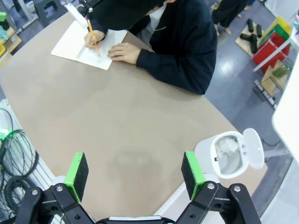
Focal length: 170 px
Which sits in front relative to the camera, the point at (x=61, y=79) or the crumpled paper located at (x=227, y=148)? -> crumpled paper located at (x=227, y=148)
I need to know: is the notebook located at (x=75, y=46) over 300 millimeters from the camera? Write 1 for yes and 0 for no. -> 1
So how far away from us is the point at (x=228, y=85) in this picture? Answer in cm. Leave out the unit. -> 169.1
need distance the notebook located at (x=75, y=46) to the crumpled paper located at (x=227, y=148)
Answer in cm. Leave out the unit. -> 70.0
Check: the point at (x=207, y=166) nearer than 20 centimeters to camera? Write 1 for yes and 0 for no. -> 0
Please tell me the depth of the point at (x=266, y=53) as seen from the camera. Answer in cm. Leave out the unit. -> 158.2
